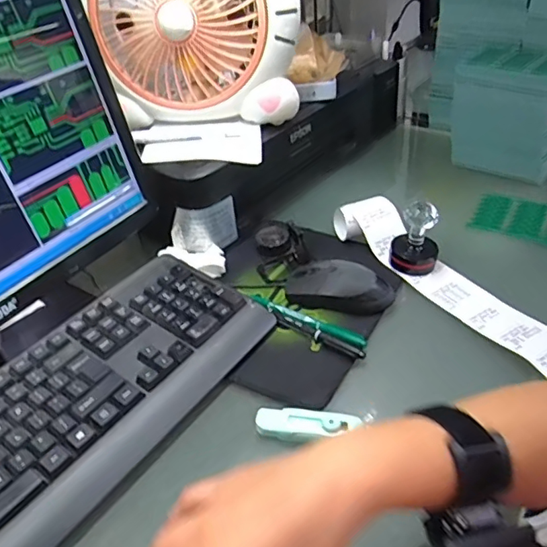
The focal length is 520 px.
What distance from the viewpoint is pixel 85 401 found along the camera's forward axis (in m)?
0.446

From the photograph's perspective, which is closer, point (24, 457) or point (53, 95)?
point (24, 457)

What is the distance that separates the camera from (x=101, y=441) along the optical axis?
42.8 centimetres

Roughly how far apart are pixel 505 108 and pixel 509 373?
39.4 cm

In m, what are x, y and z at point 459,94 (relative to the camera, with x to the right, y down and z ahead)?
(0.267, -0.257, 0.740)

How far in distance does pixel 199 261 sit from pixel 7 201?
0.217 metres

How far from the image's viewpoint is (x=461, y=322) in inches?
20.62

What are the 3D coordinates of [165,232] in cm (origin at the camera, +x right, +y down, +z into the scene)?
(-13.0, -4.9, 63.0)

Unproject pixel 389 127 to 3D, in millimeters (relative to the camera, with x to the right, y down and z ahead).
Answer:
(201, -254, 901)

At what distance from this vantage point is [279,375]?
19.59 inches

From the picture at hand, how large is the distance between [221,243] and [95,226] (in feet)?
0.493

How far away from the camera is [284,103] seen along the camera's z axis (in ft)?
2.016

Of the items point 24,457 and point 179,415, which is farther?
point 179,415

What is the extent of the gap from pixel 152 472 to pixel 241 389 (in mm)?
105

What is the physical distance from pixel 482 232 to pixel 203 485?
0.469 m

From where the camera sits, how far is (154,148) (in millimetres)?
623

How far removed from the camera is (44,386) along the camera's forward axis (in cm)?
45.8

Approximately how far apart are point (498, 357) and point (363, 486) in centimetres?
26.4

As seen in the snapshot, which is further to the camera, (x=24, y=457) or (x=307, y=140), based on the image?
(x=307, y=140)

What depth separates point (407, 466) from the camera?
284 mm

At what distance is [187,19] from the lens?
562 millimetres

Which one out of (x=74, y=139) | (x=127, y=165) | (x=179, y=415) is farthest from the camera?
(x=127, y=165)

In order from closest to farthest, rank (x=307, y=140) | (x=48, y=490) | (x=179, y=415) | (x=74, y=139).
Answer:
(x=48, y=490) → (x=179, y=415) → (x=74, y=139) → (x=307, y=140)
